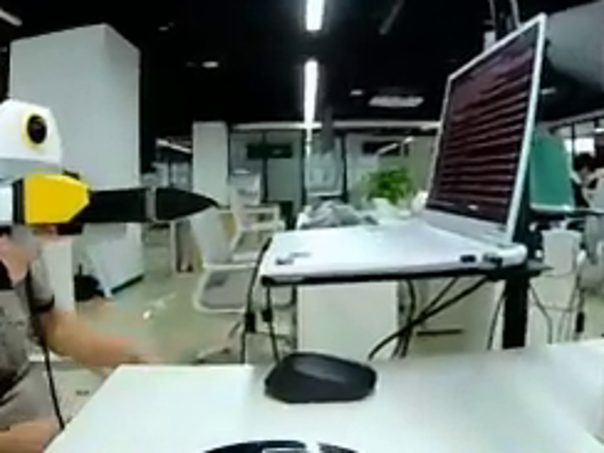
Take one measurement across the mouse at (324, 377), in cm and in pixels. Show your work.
Real size ≈ 9.8 cm
Opposite edges: (266, 377), (375, 377)
Size in the image = 375 - 266 = 109 px
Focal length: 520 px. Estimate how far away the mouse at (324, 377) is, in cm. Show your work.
Depth = focal length * real size / size in the image = 520 * 9.8 / 109 = 46.8 cm
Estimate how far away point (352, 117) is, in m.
5.099
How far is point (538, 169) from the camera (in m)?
1.639
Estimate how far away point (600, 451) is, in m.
0.299
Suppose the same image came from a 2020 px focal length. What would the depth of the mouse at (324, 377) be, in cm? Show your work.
Depth = focal length * real size / size in the image = 2020 * 9.8 / 109 = 181.6 cm
